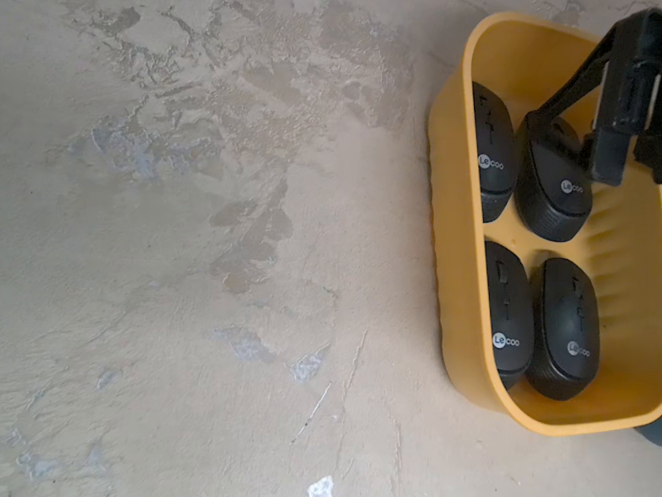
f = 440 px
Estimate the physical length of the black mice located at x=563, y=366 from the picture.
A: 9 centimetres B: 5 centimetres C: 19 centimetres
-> A: 9 centimetres
